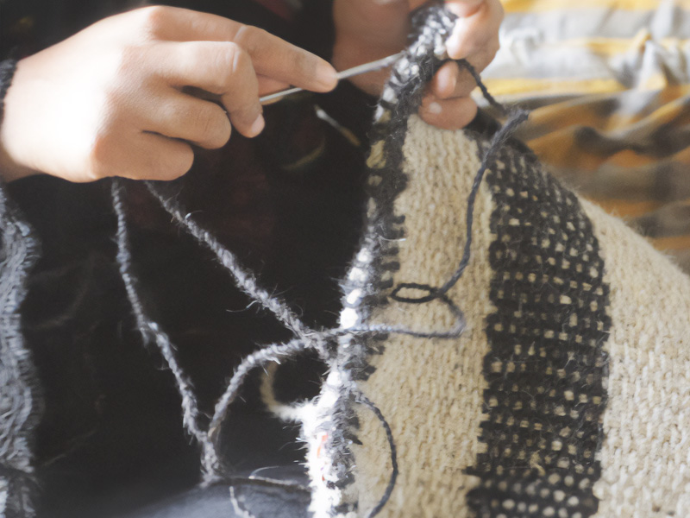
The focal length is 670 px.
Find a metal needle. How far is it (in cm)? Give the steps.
Pixel: (340, 76)
Edge pixels: (259, 100), (402, 53)
Apparent size = √((402 − 259)² + (100 − 53)²) = 151 px
True size ≈ 7.0 cm
Depth = focal length × true size / apparent size = 670 × 7.0 / 151 = 31.1 cm
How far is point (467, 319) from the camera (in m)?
0.299
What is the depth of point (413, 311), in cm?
28.7
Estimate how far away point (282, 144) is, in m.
0.360
